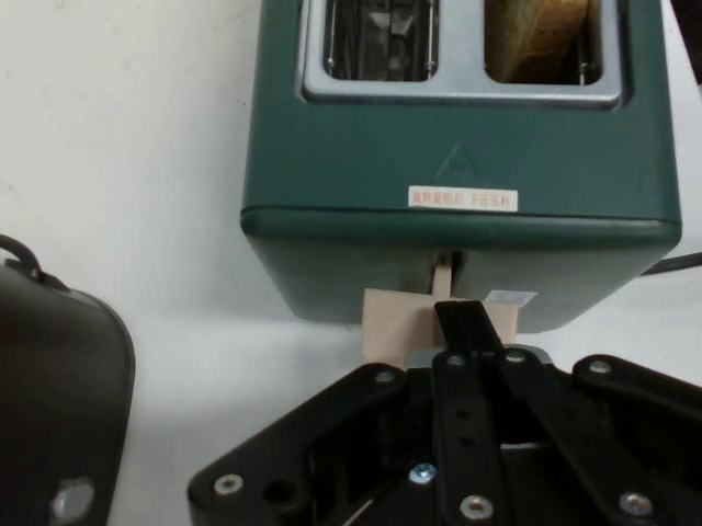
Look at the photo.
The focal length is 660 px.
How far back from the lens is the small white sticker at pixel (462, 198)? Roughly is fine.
19 cm.
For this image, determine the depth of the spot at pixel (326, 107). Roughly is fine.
20 cm.
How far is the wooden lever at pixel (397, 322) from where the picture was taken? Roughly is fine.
22 cm.
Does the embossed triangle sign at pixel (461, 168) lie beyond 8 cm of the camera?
Yes.
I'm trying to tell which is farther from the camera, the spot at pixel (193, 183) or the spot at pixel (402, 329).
The spot at pixel (193, 183).
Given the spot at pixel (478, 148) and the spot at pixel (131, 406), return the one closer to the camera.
The spot at pixel (478, 148).
